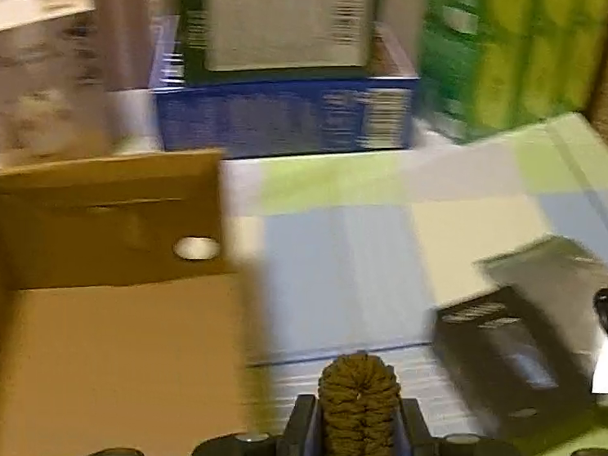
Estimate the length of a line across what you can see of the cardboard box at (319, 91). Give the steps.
Real span ~ 27.8 cm
Opposite edges: (151, 85), (416, 96)
Span in the image = sqrt((416 - 151)**2 + (96 - 85)**2) = 265 px
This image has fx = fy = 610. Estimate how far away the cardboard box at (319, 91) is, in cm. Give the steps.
Distance = focal length * real span / span in the image = 610 * 27.8 / 265 = 64.0 cm
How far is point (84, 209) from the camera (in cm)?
44.0
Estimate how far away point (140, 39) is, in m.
1.50
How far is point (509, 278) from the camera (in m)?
0.52
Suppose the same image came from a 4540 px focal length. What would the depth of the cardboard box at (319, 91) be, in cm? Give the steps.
Distance = focal length * real span / span in the image = 4540 * 27.8 / 265 = 476.3 cm
